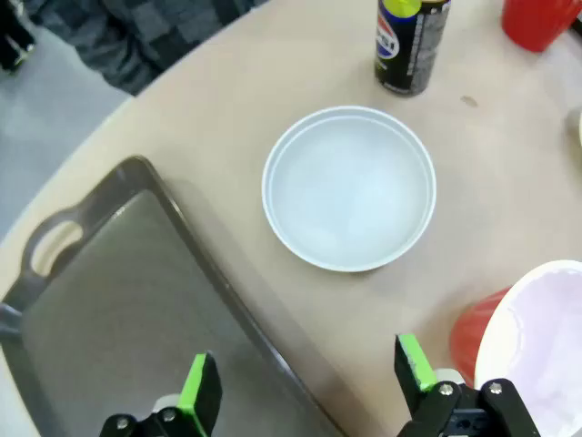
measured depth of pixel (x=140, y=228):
27.1 centimetres
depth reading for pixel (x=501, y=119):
24.3 centimetres
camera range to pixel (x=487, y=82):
25.2 centimetres
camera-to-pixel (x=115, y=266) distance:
26.8 centimetres
